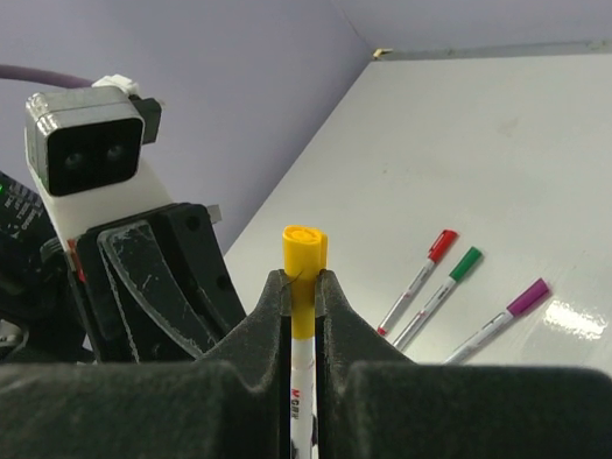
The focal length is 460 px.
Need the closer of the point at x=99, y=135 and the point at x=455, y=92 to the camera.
the point at x=99, y=135
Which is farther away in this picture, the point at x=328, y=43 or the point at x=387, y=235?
the point at x=328, y=43
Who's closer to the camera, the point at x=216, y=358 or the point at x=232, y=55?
the point at x=216, y=358
